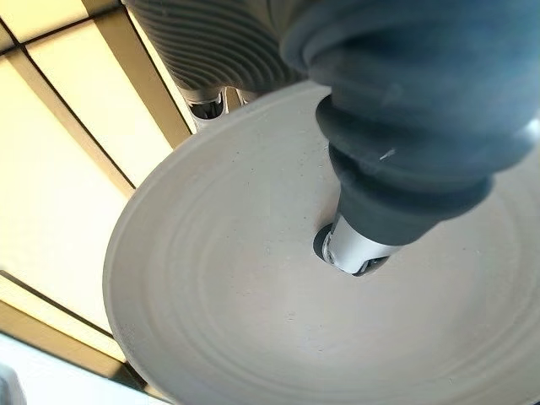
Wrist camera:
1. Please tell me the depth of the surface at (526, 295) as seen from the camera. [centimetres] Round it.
approx. 14 centimetres
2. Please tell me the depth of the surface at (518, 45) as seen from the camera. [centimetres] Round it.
approx. 2 centimetres
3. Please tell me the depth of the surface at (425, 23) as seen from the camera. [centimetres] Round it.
approx. 2 centimetres
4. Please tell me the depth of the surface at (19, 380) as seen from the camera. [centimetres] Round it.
approx. 29 centimetres
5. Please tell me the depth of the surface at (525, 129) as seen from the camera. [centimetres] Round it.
approx. 3 centimetres
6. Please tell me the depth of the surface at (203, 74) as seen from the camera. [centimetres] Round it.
approx. 5 centimetres
